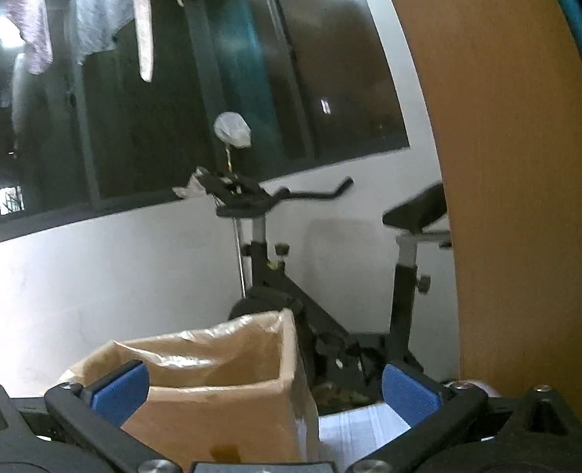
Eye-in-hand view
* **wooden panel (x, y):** (512, 194)
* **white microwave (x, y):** not in this picture
